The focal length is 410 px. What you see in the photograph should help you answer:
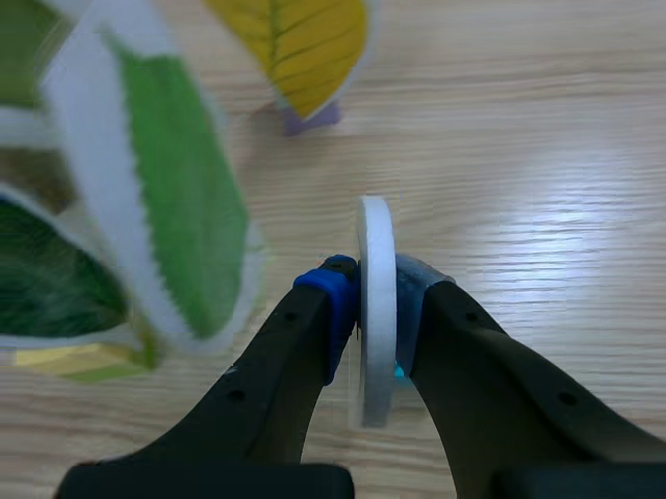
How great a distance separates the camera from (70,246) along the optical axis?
13.4 cm

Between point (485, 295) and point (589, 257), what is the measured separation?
0.050 metres

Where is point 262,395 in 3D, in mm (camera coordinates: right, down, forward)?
(-15, 29, 85)

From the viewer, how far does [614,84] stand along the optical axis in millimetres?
219

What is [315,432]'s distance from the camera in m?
0.158

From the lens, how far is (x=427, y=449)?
0.151 m

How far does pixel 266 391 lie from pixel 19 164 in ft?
0.367

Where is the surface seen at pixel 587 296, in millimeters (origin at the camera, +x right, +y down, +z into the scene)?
(105, 16, 170)

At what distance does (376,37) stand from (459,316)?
21.1cm

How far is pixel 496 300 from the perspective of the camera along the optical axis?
0.174 meters

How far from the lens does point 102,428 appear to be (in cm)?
16.7

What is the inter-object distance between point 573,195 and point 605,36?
0.118 m

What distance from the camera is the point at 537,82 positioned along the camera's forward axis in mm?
226

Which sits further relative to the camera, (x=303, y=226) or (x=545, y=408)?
(x=303, y=226)

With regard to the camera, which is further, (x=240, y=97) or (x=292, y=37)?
(x=240, y=97)

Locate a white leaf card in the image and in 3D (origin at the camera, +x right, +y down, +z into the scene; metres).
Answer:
(375, 261), at (0.012, 0.001, 0.132)

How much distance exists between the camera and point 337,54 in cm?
18.4
